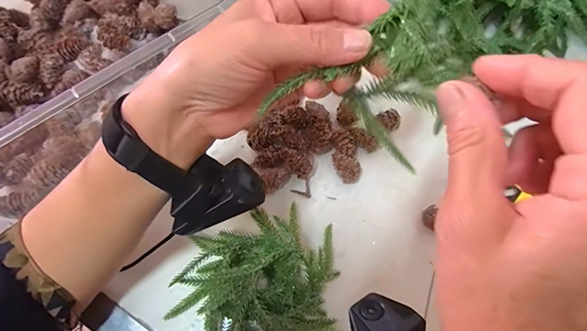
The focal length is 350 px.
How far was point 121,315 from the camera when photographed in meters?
0.324

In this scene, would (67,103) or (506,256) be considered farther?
(67,103)

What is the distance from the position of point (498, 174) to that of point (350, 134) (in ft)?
0.832

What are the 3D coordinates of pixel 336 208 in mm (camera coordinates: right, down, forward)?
(44, 45, 364)

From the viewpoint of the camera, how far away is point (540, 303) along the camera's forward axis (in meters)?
0.103

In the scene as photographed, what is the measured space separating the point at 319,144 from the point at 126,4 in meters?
0.278

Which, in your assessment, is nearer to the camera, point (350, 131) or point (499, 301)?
point (499, 301)

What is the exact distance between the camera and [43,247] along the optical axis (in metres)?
0.246

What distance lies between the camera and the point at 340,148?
0.368m

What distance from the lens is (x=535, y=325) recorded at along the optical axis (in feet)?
0.341

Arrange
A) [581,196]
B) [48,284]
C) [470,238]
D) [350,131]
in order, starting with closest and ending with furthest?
[581,196] < [470,238] < [48,284] < [350,131]

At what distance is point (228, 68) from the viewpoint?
17.9cm

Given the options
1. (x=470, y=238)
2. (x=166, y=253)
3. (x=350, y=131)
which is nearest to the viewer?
(x=470, y=238)

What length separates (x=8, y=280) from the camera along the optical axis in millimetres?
251

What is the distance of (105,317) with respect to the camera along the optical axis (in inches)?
12.78

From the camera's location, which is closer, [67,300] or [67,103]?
[67,103]

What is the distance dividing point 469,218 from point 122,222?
21.0 cm

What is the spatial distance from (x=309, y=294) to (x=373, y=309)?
14.7cm

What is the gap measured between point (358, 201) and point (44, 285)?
0.903 feet

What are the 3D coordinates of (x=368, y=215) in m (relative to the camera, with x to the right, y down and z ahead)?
(0.076, 0.050, 0.360)

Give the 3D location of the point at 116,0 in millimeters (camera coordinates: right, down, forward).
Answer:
(-205, -190, 409)

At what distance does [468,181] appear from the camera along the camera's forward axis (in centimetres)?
12.8

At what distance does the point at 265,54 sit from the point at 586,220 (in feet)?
0.471
